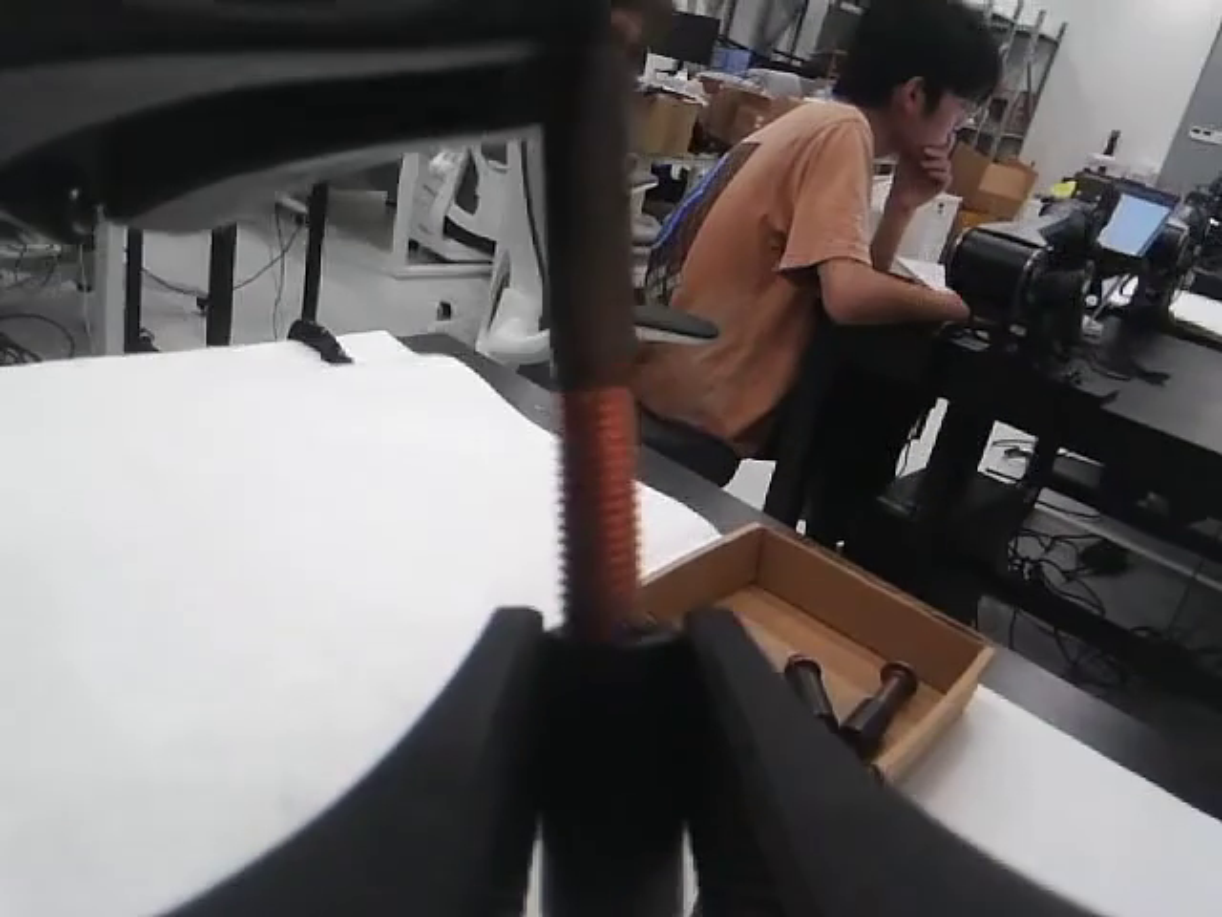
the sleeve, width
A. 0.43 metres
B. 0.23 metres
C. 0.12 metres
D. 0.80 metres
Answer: C. 0.12 metres
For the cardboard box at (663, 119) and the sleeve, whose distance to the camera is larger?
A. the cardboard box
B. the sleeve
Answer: A. the cardboard box
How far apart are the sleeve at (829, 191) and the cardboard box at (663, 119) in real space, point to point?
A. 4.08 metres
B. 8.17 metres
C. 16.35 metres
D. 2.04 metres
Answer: D. 2.04 metres
